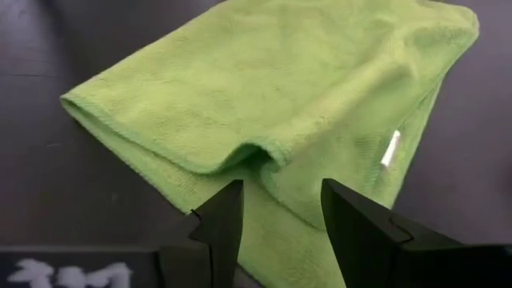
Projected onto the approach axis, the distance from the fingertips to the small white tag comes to 2.3 inches.
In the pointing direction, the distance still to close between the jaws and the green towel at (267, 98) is 2.8 inches.
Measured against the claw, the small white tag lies right.
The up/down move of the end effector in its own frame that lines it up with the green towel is 1.0 inches up.
